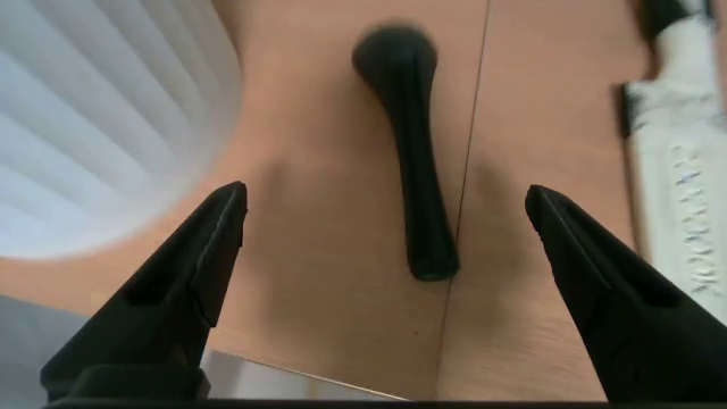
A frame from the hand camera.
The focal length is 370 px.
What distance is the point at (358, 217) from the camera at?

About 21.2 centimetres.

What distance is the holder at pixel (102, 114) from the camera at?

About 13.5 centimetres.

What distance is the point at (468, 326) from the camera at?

About 18.9 centimetres.

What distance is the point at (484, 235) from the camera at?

About 20.7 centimetres.

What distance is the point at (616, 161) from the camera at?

About 21.5 centimetres.

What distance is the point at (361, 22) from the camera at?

About 25.0 centimetres.

